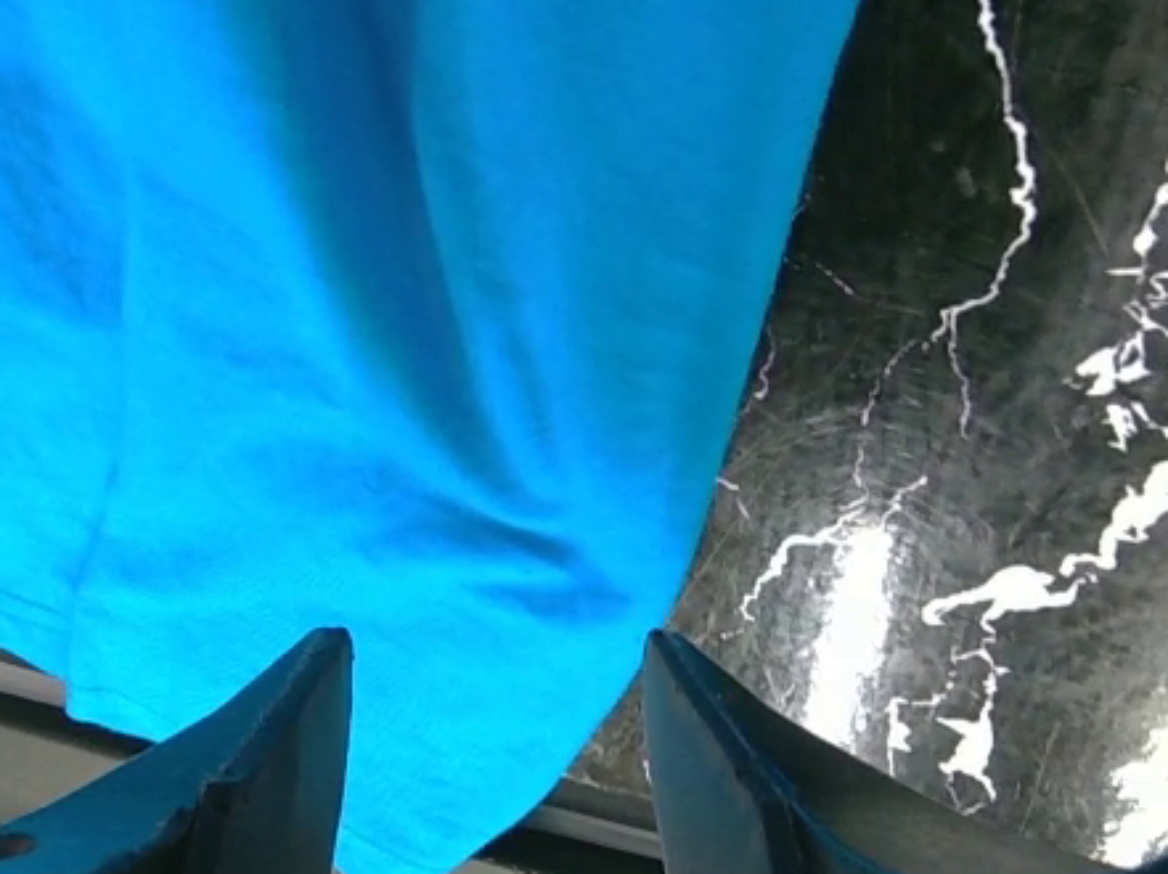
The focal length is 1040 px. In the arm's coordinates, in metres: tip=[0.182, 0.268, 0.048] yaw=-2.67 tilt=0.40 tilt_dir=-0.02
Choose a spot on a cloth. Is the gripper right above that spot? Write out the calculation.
Cloth: pixel (186, 271)
Spot straight below the gripper: (566, 518)
Offset right in the image ≈ -0.060 m
Offset up in the image ≈ 0.038 m
Image right, in the arm's axes = (cos(yaw), sin(yaw)) = (cos(-2.67), sin(-2.67)) = (-0.891, -0.454)
Image up, in the arm's axes = (-sin(yaw), cos(yaw)) = (0.454, -0.891)
Move = offset right × image right + offset up × image up = -0.060 × (-0.891, -0.454) + 0.038 × (0.454, -0.891) = (0.071, -0.007) m
Goal = tip + move = (0.182, 0.268) + (0.071, -0.007) = (0.253, 0.261) m
Distance to move = √(0.071² + (-0.007)²) = 0.071 m
Lined up (within 0.02 m)? 0.071 ≥ 0.02, so no
